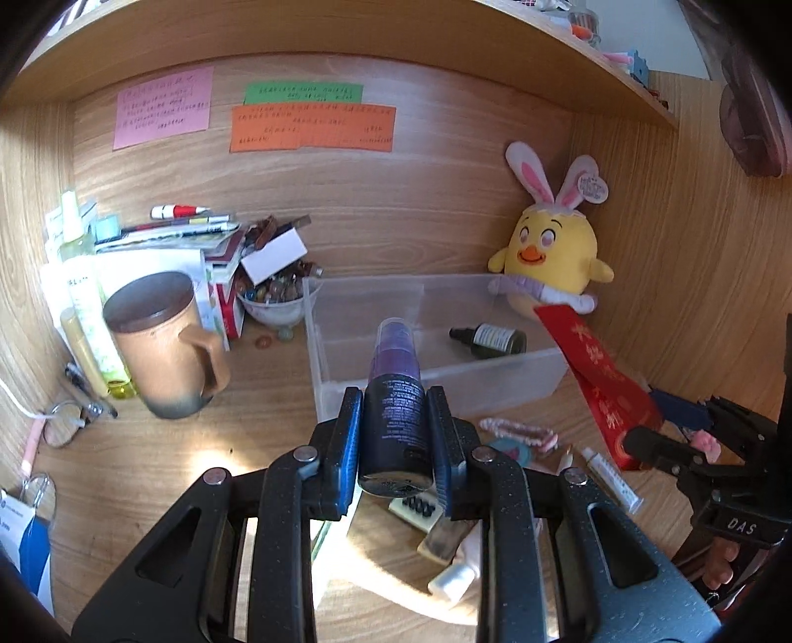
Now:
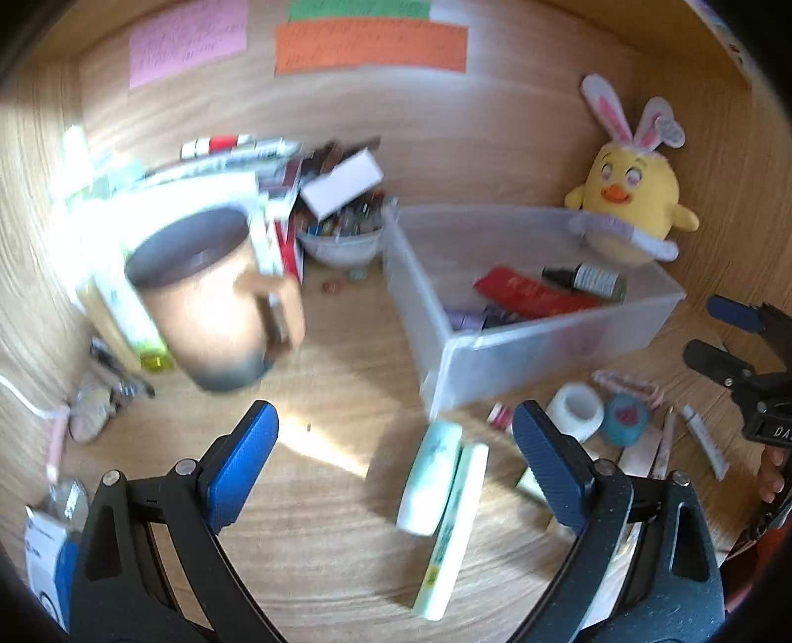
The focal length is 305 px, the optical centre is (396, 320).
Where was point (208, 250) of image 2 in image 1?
[162, 306]
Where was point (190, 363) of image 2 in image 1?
[146, 394]
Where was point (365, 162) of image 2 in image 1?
[292, 239]
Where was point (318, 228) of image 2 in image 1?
[253, 292]
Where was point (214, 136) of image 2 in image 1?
[177, 205]
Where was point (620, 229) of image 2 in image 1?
[530, 289]
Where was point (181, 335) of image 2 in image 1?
[141, 371]
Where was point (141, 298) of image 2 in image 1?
[113, 336]
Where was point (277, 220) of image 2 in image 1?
[219, 285]
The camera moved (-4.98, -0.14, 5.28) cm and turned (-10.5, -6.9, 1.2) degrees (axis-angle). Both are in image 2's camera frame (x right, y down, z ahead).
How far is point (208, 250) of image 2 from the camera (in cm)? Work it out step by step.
Match in image 1: (162, 306)
Lens distortion: too large to triangulate
Depth by eye: about 13.5 cm
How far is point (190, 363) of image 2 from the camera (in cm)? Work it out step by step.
Match in image 1: (146, 394)
Lens distortion: too large to triangulate
Depth by eye: about 17.0 cm
